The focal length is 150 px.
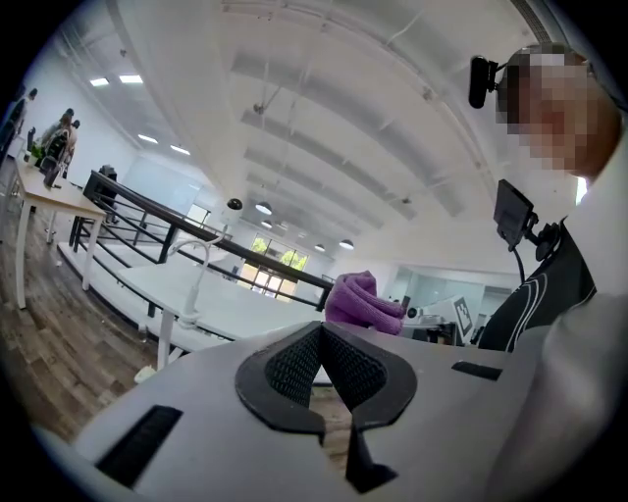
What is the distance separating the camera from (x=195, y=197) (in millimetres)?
4639

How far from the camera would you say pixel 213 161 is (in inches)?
122.44

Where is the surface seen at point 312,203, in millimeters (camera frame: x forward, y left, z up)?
(6021, 305, 1964)

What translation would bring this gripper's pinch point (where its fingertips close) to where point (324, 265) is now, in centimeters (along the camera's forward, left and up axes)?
(834.3, -25.0, -80.8)

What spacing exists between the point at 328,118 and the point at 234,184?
4.30 metres

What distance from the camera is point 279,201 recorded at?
6.51 meters

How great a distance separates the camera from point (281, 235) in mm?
7669

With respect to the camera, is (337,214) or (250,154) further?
(337,214)

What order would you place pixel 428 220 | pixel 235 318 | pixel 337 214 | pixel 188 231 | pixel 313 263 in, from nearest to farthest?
pixel 235 318, pixel 188 231, pixel 428 220, pixel 337 214, pixel 313 263

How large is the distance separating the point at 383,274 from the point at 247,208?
22.664ft

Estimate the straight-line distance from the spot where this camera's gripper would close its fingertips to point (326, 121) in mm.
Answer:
3671

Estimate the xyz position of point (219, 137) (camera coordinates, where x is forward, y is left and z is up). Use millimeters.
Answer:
(2712, 2479, 2785)

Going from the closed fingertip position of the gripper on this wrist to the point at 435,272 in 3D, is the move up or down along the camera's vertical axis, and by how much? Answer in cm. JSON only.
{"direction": "down", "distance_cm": 74.7}

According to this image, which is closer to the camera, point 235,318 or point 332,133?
point 235,318

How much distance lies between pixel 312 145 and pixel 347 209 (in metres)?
2.67

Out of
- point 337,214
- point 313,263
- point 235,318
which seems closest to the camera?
point 235,318

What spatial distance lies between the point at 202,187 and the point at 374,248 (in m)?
7.57

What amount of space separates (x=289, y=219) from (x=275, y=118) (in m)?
4.69

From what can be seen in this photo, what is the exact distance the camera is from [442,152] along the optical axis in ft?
6.51

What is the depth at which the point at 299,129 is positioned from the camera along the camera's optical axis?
9.886 feet

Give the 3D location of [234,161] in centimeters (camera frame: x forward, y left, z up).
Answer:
(402.4, 280.5, 292.0)

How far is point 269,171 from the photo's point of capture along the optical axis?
15.830 feet

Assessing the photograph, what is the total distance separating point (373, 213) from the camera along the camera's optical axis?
17.970 feet

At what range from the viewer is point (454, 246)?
3.08 m

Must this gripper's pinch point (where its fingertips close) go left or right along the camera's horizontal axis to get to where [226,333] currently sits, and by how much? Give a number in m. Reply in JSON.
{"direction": "left", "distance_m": 0.336}

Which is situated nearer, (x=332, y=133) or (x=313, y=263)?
(x=332, y=133)

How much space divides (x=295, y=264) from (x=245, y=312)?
725.8 cm
